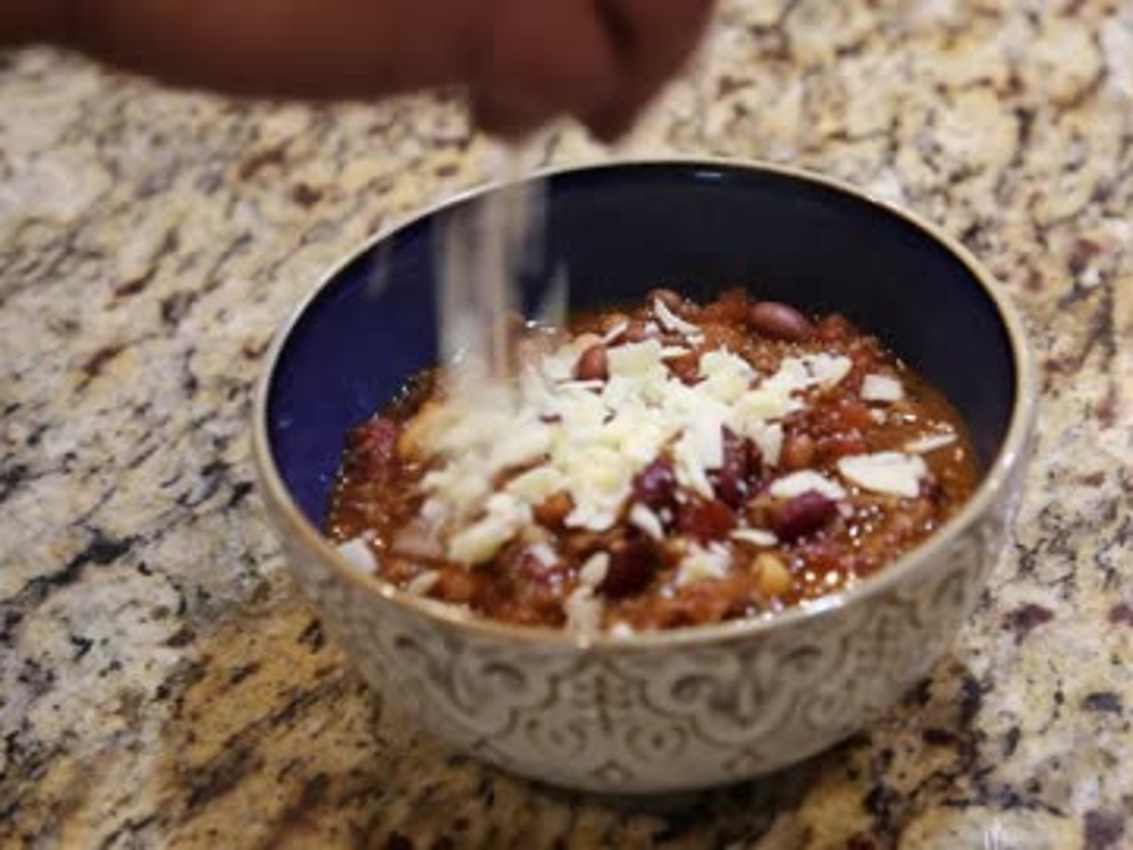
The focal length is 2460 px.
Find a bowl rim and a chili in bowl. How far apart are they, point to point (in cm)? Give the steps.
Bowl rim: at (706, 631), depth ≈ 42.8 cm
Chili in bowl: at (659, 476), depth ≈ 47.8 cm
Gap across the image ≈ 2.7 cm
Depth gap = 47.8 - 42.8 = 5.0 cm
Total distance = √(gap across the image² + depth gap²) = √(2.7² + 5.0²) = 5.7 cm
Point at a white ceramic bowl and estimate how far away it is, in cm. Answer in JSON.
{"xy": [703, 665], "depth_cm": 43.1}
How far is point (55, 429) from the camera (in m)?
0.598
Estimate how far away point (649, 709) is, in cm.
43.6
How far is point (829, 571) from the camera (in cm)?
47.4
